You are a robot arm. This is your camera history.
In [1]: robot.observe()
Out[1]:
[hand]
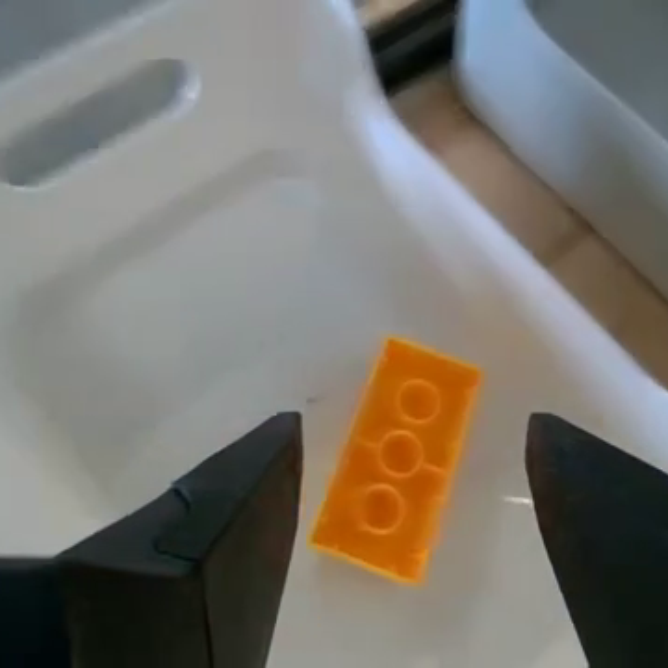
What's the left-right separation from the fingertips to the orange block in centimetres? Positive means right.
-0.2

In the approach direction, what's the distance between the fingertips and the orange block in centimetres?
5.1

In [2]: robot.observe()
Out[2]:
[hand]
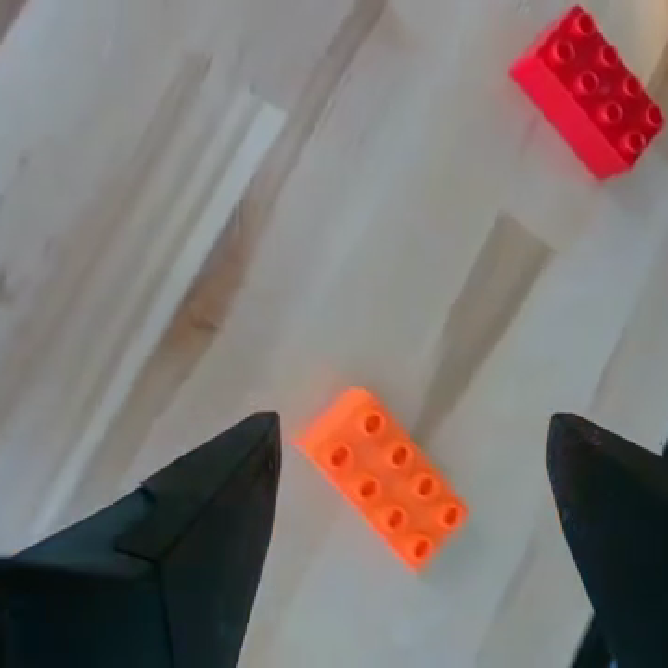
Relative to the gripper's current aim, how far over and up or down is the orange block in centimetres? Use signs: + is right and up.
-0.6, -6.3

